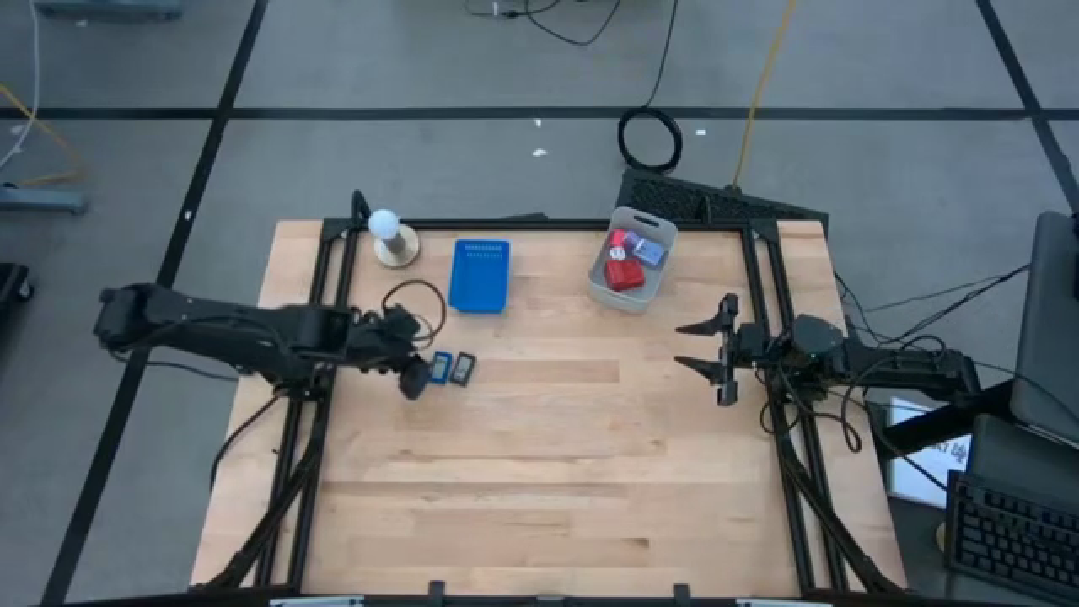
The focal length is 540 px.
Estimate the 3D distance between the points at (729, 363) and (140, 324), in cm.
84.6
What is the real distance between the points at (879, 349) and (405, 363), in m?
0.771
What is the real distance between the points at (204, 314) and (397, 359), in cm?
28.3
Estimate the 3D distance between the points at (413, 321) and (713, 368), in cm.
48.5
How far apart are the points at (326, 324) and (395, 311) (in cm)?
12.9
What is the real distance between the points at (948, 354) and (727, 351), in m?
0.346
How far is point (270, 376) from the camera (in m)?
0.897
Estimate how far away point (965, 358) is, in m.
0.903
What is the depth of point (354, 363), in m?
0.822
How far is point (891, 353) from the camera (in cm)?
86.2
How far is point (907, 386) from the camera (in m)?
0.918
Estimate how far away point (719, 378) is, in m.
0.845
